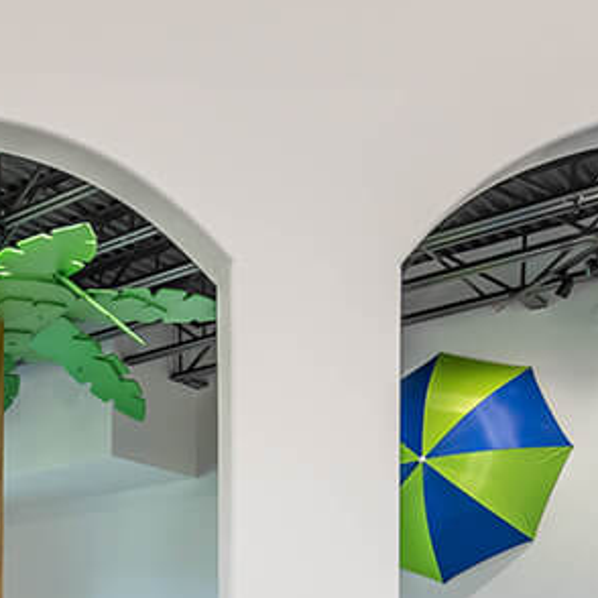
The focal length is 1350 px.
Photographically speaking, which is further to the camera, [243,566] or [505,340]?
[505,340]

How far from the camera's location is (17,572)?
13.3 metres

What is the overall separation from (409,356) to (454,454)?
100 cm

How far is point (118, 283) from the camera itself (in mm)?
10612

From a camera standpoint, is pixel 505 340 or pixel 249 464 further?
pixel 505 340

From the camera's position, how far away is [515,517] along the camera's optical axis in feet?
32.1

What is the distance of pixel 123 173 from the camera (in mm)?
4736

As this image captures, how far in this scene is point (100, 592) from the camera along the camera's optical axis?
12653 millimetres

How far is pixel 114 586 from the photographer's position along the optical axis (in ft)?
41.2

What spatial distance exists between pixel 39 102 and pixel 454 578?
630 cm

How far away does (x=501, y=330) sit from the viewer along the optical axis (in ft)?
33.6

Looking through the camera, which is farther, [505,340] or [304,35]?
[505,340]

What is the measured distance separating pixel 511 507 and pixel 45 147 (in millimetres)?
5921

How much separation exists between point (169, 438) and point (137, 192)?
707 cm

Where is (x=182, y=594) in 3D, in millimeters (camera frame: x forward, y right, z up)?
(12065, -1054, -2677)

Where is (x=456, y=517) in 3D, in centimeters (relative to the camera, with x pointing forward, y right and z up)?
(996, 116, -161)

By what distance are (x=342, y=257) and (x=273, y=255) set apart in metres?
0.24

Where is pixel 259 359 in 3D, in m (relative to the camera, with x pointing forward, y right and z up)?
(4.62, -0.14, -0.20)

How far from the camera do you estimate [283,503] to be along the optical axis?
14.9 ft

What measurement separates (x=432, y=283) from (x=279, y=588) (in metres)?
5.67

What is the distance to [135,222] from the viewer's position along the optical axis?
982 centimetres
